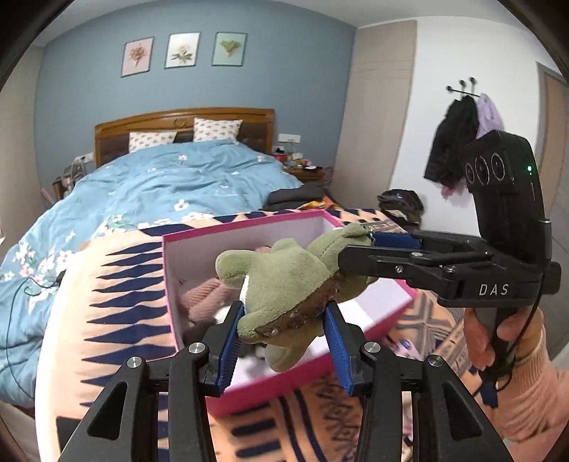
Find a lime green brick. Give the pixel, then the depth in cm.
There isn't a lime green brick in this view.
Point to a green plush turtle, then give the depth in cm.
(285,281), 11.6 cm
